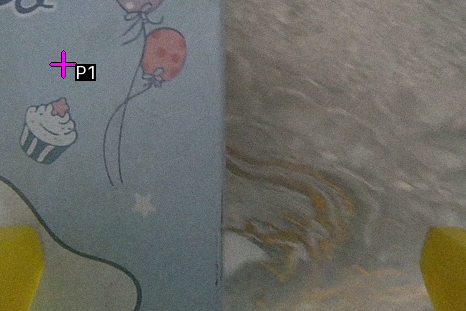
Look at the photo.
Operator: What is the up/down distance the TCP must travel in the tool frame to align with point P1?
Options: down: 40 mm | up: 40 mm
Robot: up: 40 mm
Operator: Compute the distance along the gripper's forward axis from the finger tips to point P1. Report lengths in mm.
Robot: 20 mm.
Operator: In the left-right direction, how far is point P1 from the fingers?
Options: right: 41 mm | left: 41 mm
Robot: left: 41 mm
